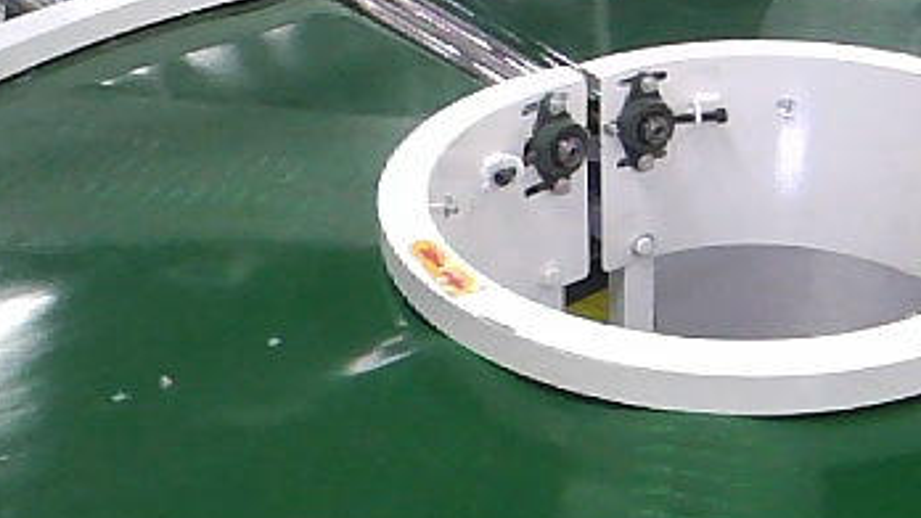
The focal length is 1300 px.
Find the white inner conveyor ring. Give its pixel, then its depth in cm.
(694, 225), 142.7 cm
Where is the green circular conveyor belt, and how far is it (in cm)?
(80, 358), 93.3 cm
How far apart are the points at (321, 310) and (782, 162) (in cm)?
58.9
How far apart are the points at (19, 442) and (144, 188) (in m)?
0.36
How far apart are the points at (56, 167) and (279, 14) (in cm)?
47.7
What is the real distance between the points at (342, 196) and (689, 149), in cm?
40.5
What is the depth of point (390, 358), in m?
0.92
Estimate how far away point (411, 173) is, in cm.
110.2
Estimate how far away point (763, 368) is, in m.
0.85
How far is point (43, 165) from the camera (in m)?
1.21
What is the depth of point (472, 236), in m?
1.24
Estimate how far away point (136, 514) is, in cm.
78.7
